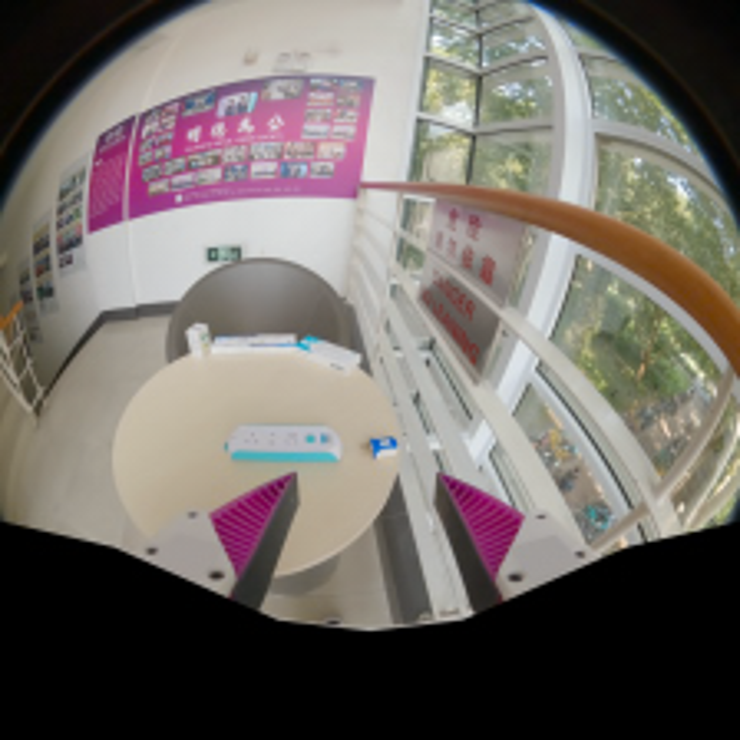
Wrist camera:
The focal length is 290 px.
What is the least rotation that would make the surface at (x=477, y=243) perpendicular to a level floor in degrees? 0
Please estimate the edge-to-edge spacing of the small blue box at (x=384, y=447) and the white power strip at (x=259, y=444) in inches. 2
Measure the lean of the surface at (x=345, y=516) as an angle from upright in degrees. 90
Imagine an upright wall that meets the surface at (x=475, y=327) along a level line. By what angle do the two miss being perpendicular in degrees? 89
